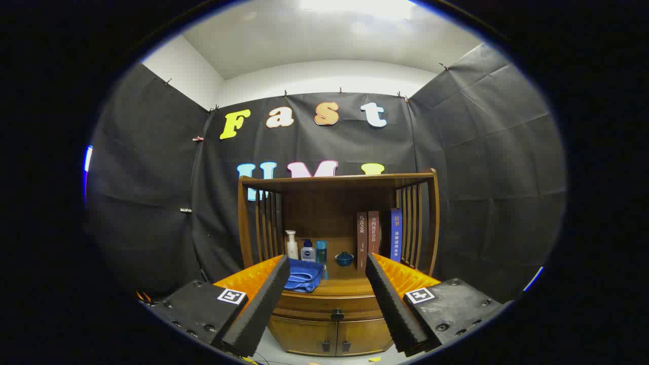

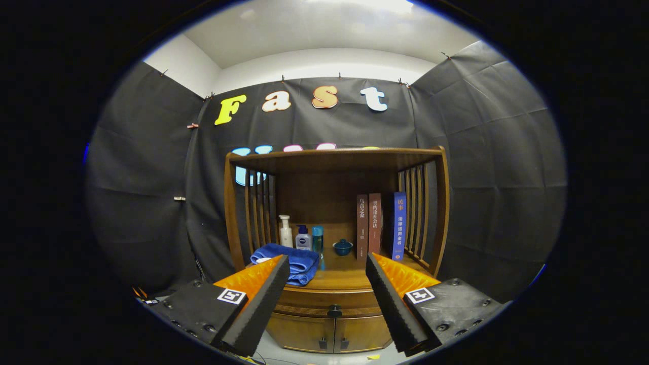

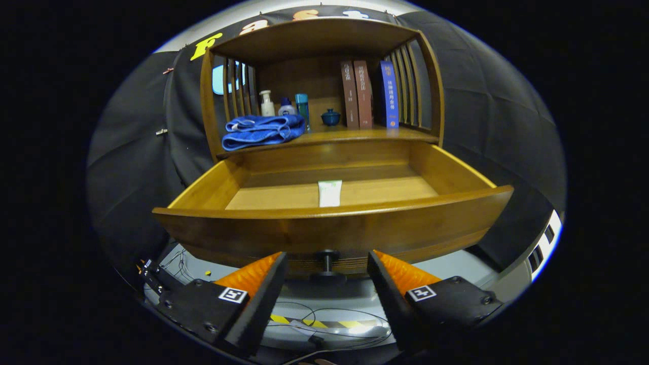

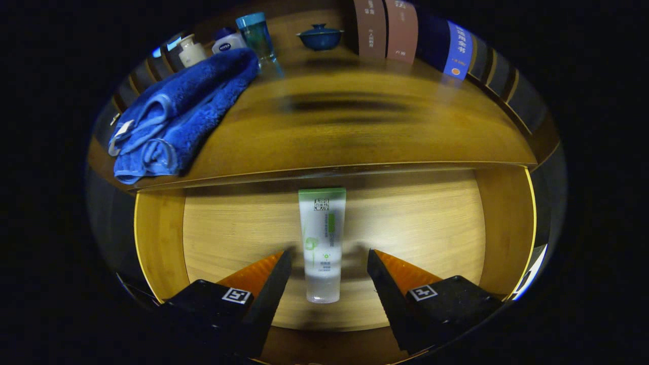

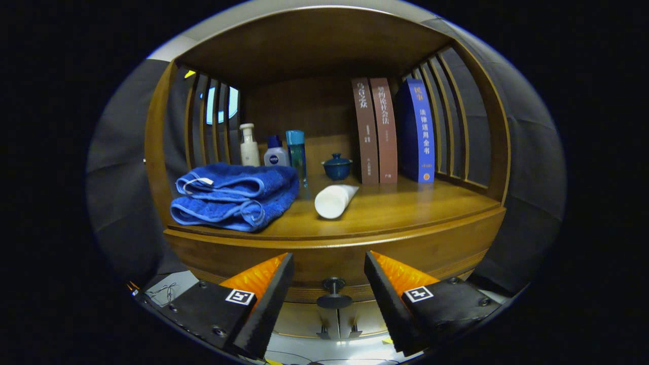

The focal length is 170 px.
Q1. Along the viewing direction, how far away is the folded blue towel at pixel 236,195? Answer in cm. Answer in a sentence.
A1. Along the camera's viewing axis, the folded blue towel at pixel 236,195 is 17.6cm out.

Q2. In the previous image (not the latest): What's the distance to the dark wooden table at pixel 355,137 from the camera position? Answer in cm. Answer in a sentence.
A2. Relative to the camera, the dark wooden table at pixel 355,137 sits at a depth of 8.9cm.

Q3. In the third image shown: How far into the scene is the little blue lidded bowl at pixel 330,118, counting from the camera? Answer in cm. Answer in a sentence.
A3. The camera is separated from the little blue lidded bowl at pixel 330,118 by 49.0cm.

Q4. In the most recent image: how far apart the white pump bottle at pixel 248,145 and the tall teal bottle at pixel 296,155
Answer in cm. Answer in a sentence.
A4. Measured point to point, the white pump bottle at pixel 248,145 and the tall teal bottle at pixel 296,155 are 12.0cm apart.

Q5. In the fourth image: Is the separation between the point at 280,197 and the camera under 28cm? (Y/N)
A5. Y

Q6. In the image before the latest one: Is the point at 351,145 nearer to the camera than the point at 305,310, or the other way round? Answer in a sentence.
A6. Comparing the point at 305,310 and the point at 351,145, the smaller distance from the camera belongs to the point at 351,145.

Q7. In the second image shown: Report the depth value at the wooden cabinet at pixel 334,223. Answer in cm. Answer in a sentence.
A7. Looking through the camera, the wooden cabinet at pixel 334,223 is about 67.5cm away.

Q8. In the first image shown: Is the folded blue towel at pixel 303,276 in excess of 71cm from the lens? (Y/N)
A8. N

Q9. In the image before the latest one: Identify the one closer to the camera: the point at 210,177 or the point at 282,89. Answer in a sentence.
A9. The nearer to the camera, of the point at 210,177 and the point at 282,89, is the point at 210,177.

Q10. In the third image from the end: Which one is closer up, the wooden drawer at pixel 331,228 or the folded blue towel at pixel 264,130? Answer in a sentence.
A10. Of the wooden drawer at pixel 331,228 and the folded blue towel at pixel 264,130, the lower depth value goes to the wooden drawer.

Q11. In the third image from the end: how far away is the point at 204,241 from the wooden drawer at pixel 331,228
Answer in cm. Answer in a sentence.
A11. From the wooden drawer at pixel 331,228 to the point at 204,241 it is 17.7cm.

